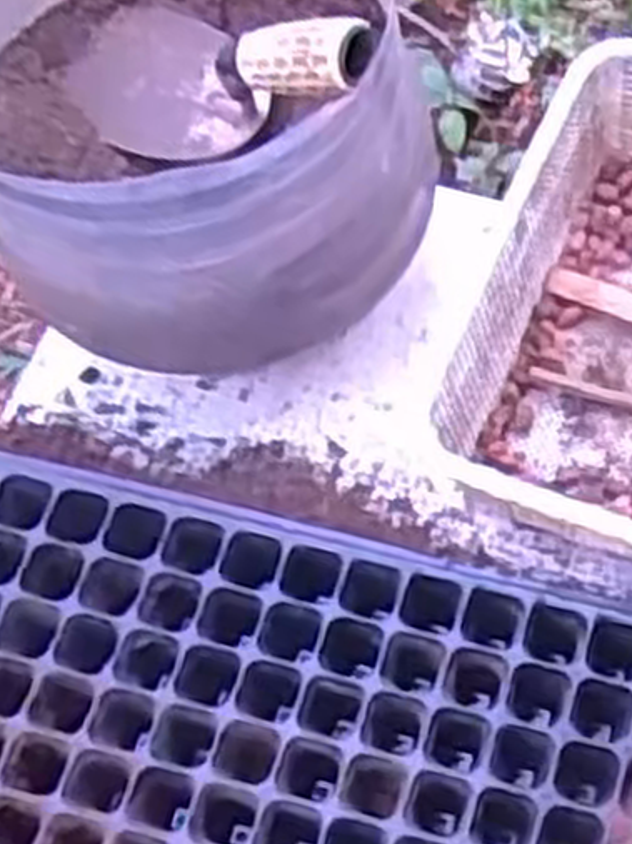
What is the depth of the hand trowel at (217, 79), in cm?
67.2
